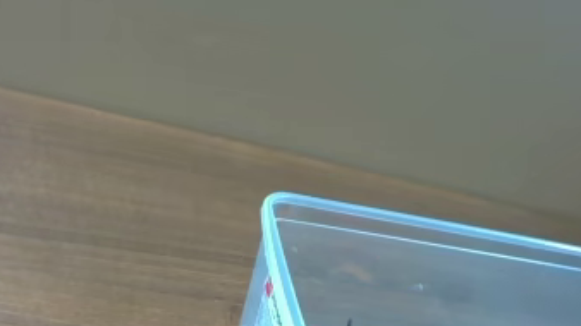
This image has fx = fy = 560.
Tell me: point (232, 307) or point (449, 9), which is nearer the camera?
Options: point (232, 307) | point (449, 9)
point (232, 307)
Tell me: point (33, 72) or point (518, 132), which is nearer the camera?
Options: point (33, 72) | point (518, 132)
point (33, 72)
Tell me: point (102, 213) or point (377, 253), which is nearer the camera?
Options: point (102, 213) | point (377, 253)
point (377, 253)
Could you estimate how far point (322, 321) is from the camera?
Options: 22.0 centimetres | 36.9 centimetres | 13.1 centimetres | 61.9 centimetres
36.9 centimetres
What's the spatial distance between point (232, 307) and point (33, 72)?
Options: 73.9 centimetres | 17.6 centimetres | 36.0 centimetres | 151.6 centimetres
36.0 centimetres
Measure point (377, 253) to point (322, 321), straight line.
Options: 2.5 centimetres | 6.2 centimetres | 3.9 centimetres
6.2 centimetres
